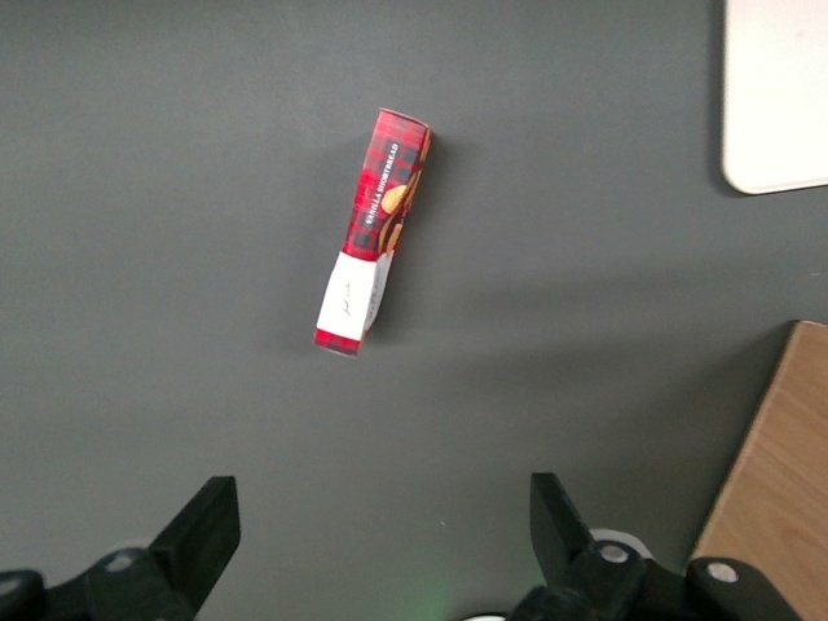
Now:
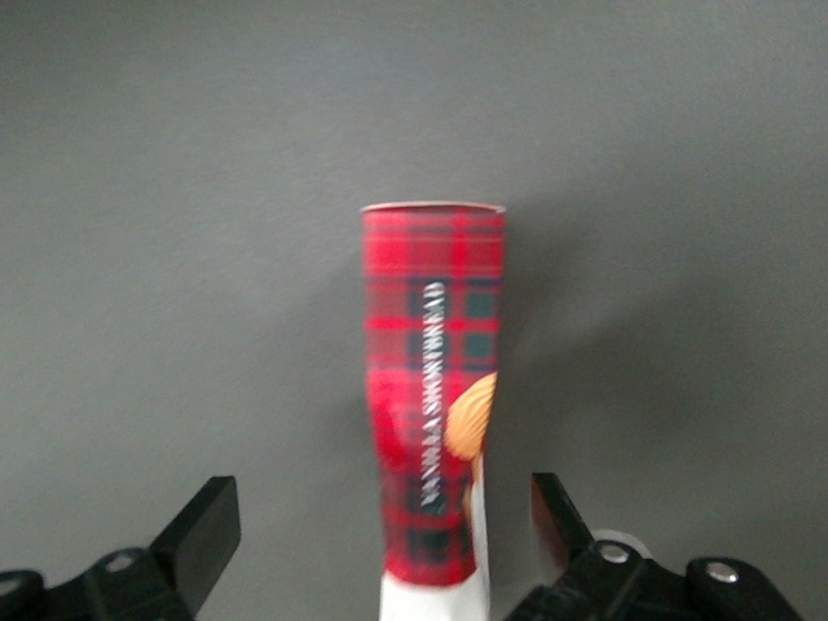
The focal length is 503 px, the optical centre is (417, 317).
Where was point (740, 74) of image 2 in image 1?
[563, 112]
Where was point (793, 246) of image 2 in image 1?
[563, 200]
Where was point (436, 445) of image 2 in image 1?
[377, 203]
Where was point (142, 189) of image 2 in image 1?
[272, 63]
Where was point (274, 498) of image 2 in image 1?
[284, 245]
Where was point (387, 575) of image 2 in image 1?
[341, 254]
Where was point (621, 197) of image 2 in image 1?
[496, 150]
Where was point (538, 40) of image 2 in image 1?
[481, 63]
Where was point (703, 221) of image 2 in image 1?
[528, 174]
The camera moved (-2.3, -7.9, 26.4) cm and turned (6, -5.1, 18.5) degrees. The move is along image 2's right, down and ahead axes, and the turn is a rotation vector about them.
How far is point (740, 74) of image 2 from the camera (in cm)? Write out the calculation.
Same point in image 1: (563, 112)
Lens distortion: small
Without the rotation = (563, 112) rotated by (-6, 5.1, -18.5) degrees = (541, 125)
Disparity in x = 541 - 740 = -199 px
Pixels from centre = 541 - 417 = 124 px
Depth = (focal length · move right - pixels from centre · move ahead) / disparity = (503 · (-2.3) - 124 · 26.4) / (-199) = (-1156.9 - 3273.6) / (-199) = -4430.5 / (-199) = 22.3 cm
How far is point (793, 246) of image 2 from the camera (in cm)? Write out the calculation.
Same point in image 1: (563, 200)
Lens distortion: small
Without the rotation = (563, 200) rotated by (-6, 5.1, -18.5) degrees = (571, 204)
Disparity in x = 571 - 793 = -222 px
Pixels from centre = 571 - 417 = 154 px
Depth = (focal length · move right - pixels from centre · move ahead) / disparity = (503 · (-2.3) - 154 · 26.4) / (-222) = (-1156.9 - 4065.6) / (-222) = -5222.5 / (-222) = 23.5 cm
